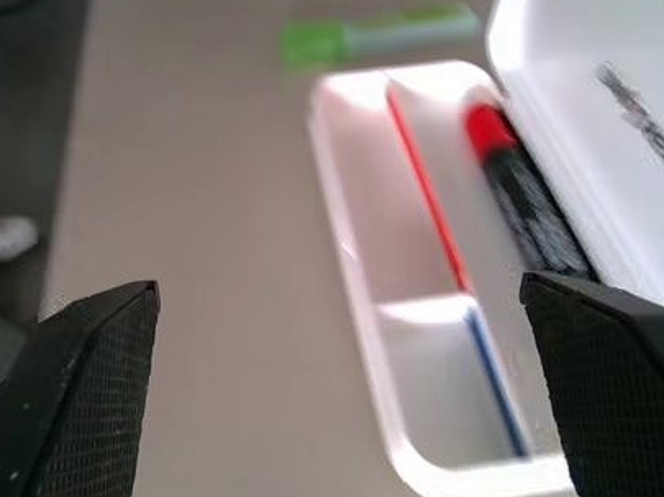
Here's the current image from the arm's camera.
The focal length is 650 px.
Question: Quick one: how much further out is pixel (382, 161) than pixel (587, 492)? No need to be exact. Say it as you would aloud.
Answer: Twenty-one centimetres

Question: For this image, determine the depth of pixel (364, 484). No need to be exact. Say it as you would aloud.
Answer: Twenty-one centimetres

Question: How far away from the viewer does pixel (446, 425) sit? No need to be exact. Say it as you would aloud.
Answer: Twenty-two centimetres

